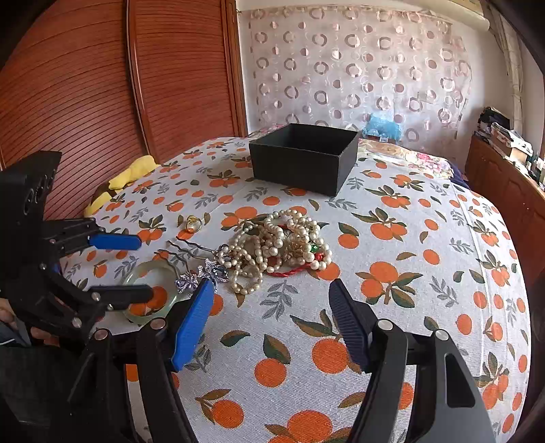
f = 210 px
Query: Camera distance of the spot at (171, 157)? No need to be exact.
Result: The camera sees the spot at (171, 157) at a depth of 37 inches.
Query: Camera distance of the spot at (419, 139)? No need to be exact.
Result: The camera sees the spot at (419, 139) at a depth of 59 inches.
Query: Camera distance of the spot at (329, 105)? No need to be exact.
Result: The camera sees the spot at (329, 105) at a depth of 69 inches.
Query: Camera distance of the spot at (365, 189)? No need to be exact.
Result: The camera sees the spot at (365, 189) at a depth of 10 inches.
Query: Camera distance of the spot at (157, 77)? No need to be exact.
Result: The camera sees the spot at (157, 77) at a depth of 27 inches.
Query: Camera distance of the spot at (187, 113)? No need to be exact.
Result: The camera sees the spot at (187, 113) at a depth of 37 inches.
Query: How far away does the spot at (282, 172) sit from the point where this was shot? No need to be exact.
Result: Relative to the camera, the spot at (282, 172) sits at a depth of 11 inches.
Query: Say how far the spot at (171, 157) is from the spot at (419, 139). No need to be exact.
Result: The spot at (171, 157) and the spot at (419, 139) sit about 81 inches from each other.
